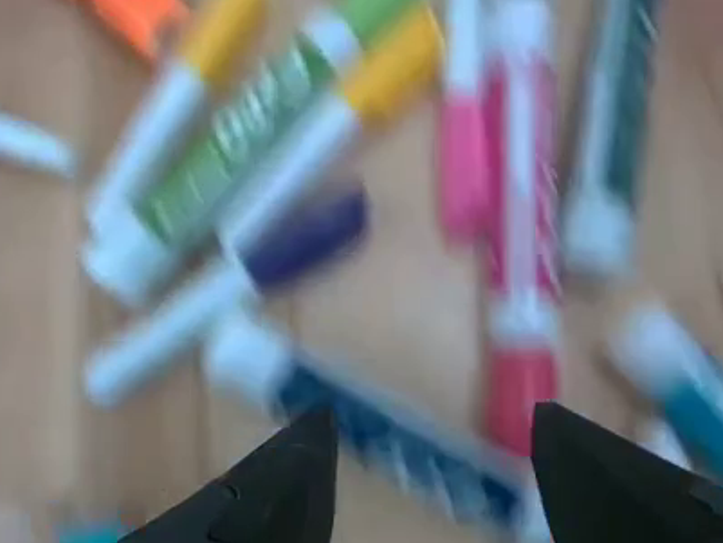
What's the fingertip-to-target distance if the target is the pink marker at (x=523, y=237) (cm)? Estimated at 5.8 centimetres.
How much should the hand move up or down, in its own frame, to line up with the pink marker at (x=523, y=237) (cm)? Go 2.5 centimetres up.
